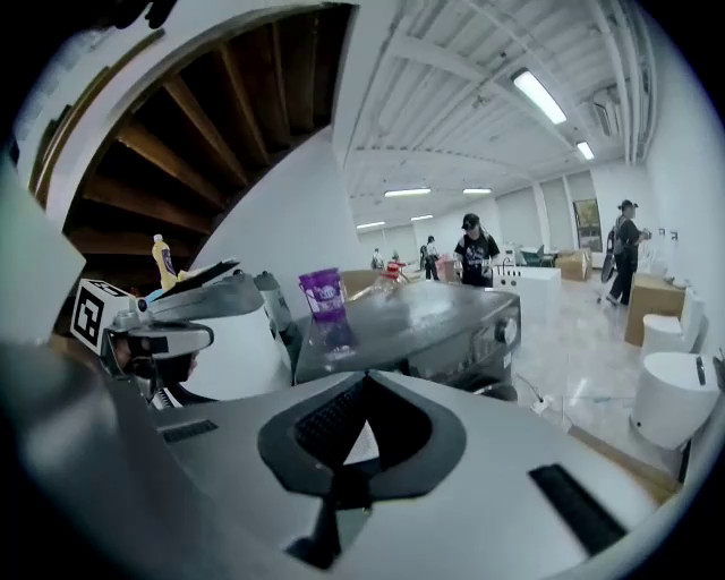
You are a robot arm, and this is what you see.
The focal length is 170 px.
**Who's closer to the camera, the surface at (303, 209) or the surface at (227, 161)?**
The surface at (227, 161).

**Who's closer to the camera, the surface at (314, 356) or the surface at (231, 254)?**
The surface at (314, 356).

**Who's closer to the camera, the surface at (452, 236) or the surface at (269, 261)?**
The surface at (269, 261).

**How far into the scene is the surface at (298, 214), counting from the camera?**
Roughly 147 cm.

